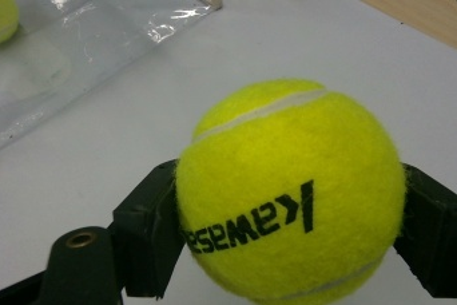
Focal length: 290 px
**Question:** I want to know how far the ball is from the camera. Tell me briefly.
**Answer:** Relative to the camera, the ball sits at a depth of 64 millimeters.

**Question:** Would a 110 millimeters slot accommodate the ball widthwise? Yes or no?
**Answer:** Yes

